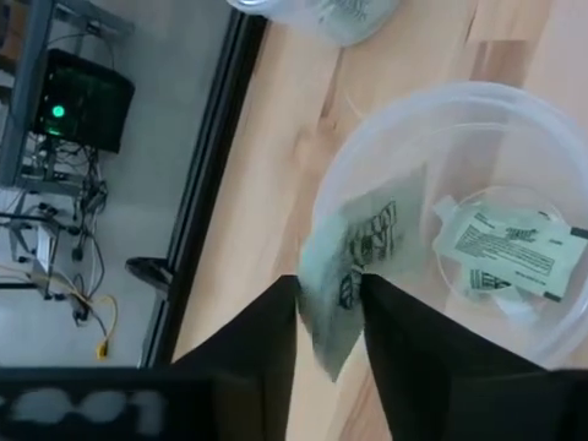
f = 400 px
Question: Checking: how far is pixel <107, 33> from my camera right now (centimeters)?
Answer: ~241.5 cm.

Question: Pixel <199, 311> — depth (centimeters)?
Answer: ~36.2 cm.

Question: How much distance separates the camera from pixel <543, 275> (centimeters)?
Answer: ~18.4 cm.

